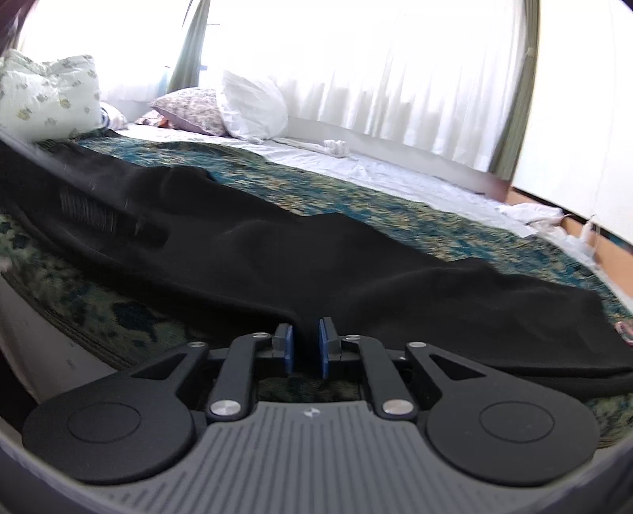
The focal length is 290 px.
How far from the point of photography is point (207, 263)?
0.193 metres

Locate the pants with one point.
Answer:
(277, 253)

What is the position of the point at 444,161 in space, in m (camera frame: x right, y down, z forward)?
(0.837, -0.579, 1.702)

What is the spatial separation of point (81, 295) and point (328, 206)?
380mm

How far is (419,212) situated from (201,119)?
106.3 centimetres

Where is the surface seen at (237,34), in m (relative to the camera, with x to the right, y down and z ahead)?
(-0.526, -1.509, 1.587)

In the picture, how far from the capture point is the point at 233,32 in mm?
1582

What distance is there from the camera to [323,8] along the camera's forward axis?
1.443m

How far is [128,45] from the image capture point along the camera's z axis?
1212 mm

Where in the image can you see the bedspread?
(356,202)

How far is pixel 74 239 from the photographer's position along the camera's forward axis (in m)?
0.164

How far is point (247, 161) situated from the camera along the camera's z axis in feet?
2.208

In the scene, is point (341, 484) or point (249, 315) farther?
point (249, 315)

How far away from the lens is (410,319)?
0.627ft

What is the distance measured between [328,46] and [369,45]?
260 millimetres

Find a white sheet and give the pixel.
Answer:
(356, 166)

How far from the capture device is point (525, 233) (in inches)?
27.84

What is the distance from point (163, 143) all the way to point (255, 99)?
70.2 centimetres

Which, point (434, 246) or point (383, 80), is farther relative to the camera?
point (383, 80)

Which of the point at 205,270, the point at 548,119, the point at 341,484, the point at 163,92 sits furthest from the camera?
the point at 163,92
